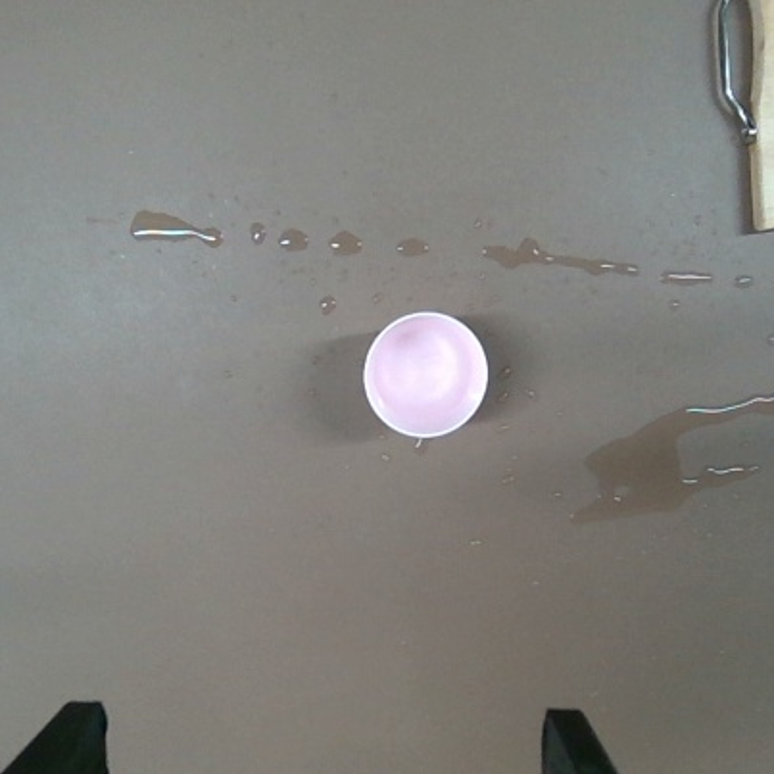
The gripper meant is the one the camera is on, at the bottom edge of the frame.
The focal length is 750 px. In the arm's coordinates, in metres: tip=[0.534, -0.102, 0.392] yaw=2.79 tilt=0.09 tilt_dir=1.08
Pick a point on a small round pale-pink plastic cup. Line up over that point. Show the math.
Small round pale-pink plastic cup: at (425, 373)
Going straight down, the gripper lands at: (366, 458)
Error right in the image ≈ 0.044 m
Error up in the image ≈ 0.063 m
Image right, in the arm's axes = (cos(yaw), sin(yaw)) = (cos(2.79), sin(2.79)) = (-0.939, 0.344)
Image up, in the arm's axes = (-sin(yaw), cos(yaw)) = (-0.344, -0.939)
Move = error right × image right + error up × image up = 0.044 × (-0.939, 0.344) + 0.063 × (-0.344, -0.939) = (-0.063, -0.044) m
New position = tip + move = (0.534, -0.102) + (-0.063, -0.044) = (0.471, -0.146) m
Length of the move = √((-0.063)² + (-0.044)²) = 0.077 m
Lined up to begin with (within 0.02 m)? 0.077 ≥ 0.02, so no
